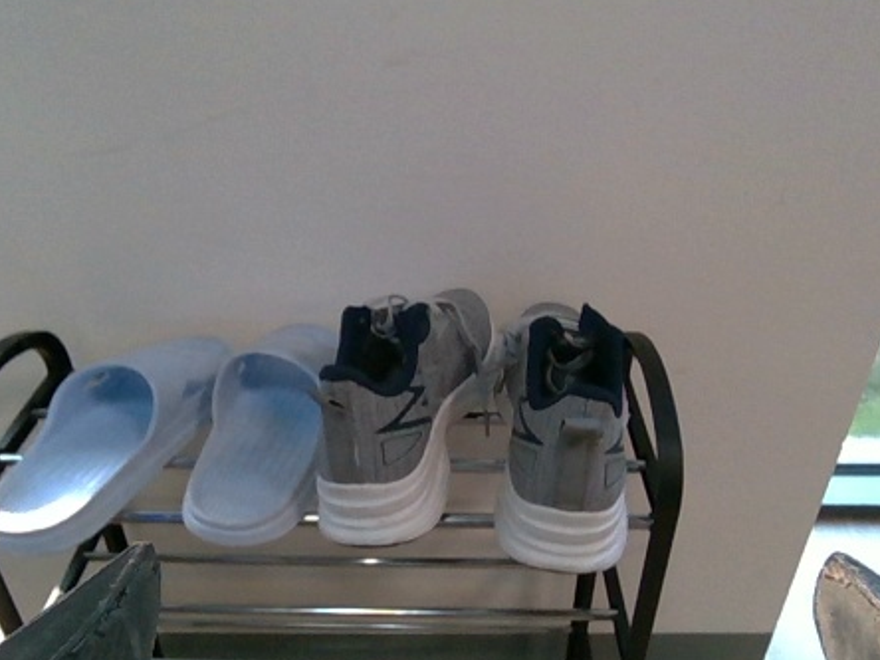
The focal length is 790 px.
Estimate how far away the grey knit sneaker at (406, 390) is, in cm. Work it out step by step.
True size ≈ 14.3 cm
Edges: (403, 539), (408, 303)
Size in pixels = √((408 − 403)² + (539 − 303)²) = 236 px
Depth = focal length × true size / size in pixels = 790 × 14.3 / 236 = 47.9 cm
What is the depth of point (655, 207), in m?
0.59
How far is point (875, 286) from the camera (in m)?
0.62
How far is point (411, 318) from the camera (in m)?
0.48
